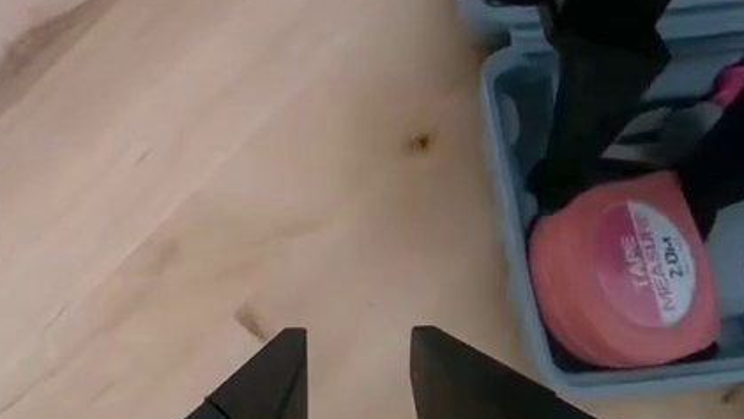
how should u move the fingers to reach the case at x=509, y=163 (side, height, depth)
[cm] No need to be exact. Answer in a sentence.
That's 6 centimetres to the right, 2 centimetres up and 11 centimetres forward.
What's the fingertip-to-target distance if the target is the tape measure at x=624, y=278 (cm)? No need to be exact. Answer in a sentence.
It's 12 centimetres.
